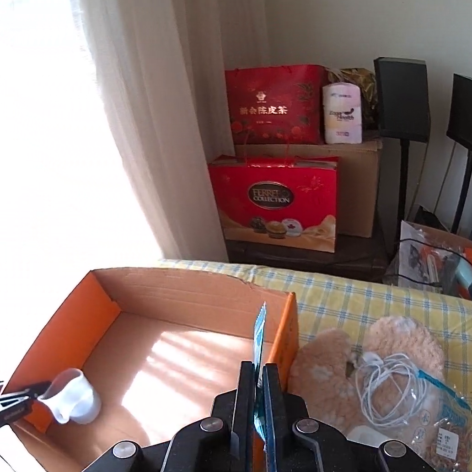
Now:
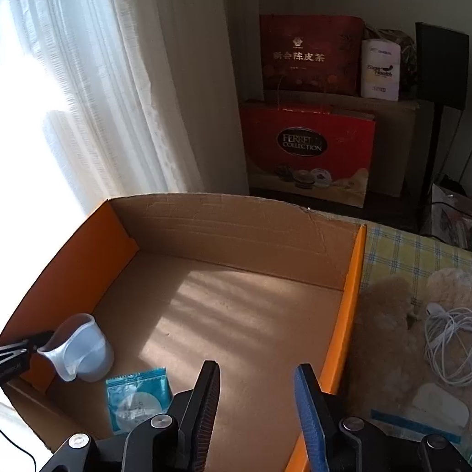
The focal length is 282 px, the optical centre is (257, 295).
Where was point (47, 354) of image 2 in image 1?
[45, 401]
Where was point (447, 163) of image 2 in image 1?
[421, 194]
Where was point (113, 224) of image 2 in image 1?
[97, 291]
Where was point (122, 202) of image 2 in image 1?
[103, 273]
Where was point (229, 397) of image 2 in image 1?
hidden
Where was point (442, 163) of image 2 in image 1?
[415, 196]
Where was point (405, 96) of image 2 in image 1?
[370, 135]
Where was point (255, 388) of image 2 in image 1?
hidden
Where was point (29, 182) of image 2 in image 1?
[24, 246]
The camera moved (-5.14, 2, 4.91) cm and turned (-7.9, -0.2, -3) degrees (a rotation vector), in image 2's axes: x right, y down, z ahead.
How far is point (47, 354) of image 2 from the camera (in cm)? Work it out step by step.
Match in image 1: (45, 401)
Lens distortion: too large to triangulate
Estimated depth ≈ 18.5 cm
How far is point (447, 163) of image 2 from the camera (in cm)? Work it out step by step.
Match in image 1: (421, 194)
Lens distortion: too large to triangulate
Estimated depth ≈ 75.3 cm
